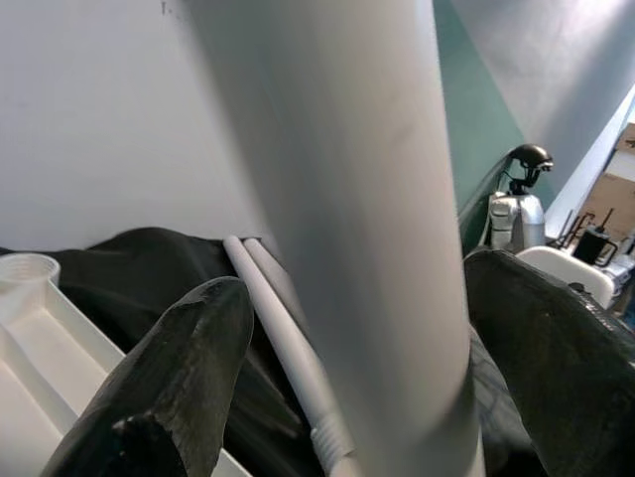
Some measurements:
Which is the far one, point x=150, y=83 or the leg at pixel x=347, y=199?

point x=150, y=83

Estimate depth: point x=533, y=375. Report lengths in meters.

0.073 meters

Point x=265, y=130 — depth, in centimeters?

6.5 centimeters

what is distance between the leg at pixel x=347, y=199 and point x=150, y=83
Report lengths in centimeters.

46.5 centimeters

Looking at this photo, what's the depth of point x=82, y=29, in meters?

0.399 meters

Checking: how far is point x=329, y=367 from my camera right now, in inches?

3.4 inches

